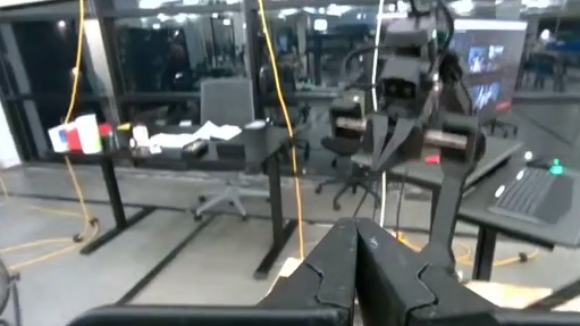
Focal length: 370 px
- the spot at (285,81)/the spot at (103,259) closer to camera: The spot at (103,259).
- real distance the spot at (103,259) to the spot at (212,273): 3 feet.
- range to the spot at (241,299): 7 feet.
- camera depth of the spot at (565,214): 3 feet.
